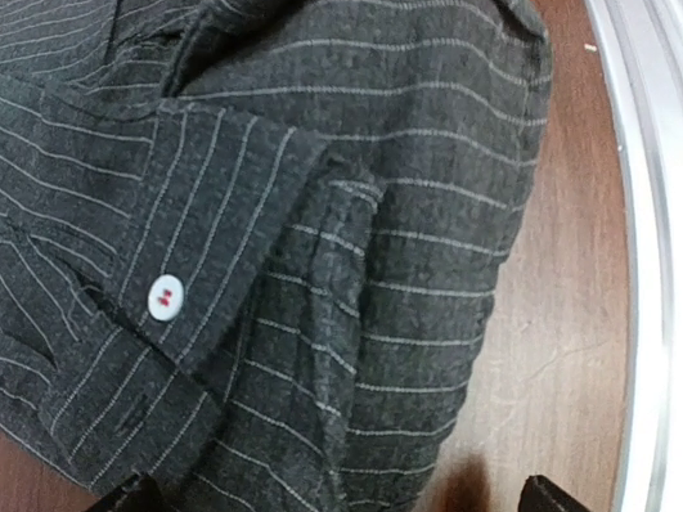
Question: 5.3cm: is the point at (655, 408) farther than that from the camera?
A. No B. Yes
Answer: B

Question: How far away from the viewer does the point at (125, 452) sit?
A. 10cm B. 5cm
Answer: A

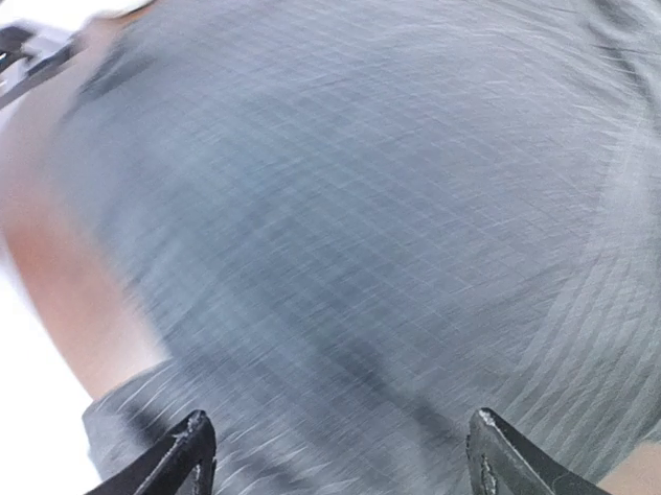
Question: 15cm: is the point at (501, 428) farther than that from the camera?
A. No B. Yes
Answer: A

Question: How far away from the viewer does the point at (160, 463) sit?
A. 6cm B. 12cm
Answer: A

